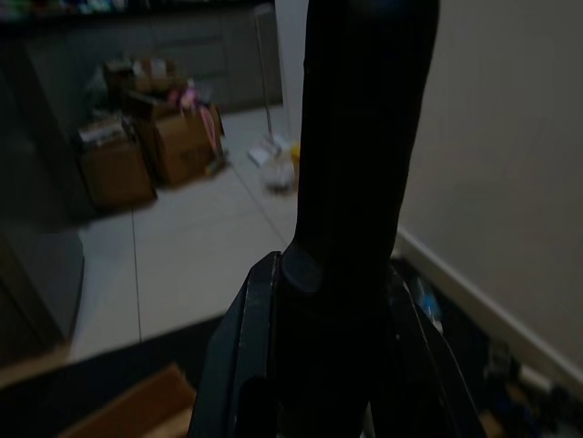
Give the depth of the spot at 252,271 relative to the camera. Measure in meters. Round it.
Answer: Close to 0.09 meters.
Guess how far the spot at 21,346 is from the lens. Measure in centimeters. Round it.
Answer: About 86 centimeters.
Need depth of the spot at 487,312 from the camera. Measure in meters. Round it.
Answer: Approximately 0.83 meters.
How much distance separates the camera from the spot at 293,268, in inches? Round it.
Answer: Estimated at 3 inches.
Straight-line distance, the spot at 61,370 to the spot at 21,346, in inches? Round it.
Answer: Close to 4 inches.
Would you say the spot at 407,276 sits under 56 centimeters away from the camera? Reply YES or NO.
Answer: NO
